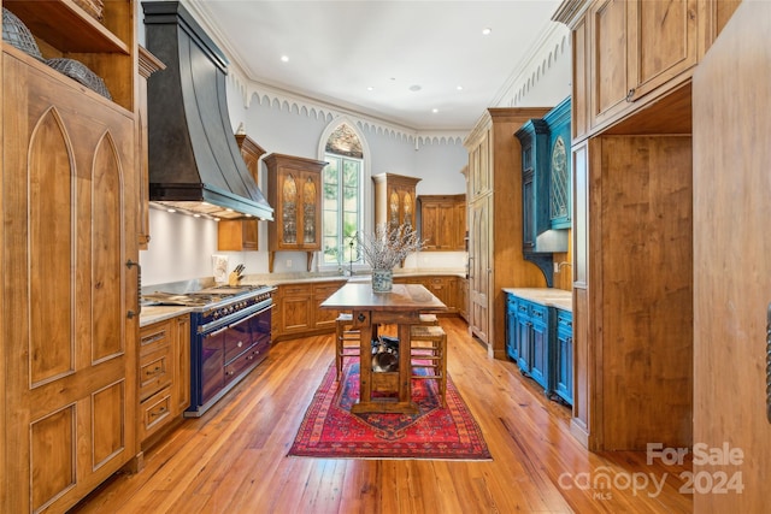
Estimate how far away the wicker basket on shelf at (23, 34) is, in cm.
164.2
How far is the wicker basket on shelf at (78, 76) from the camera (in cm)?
190.1
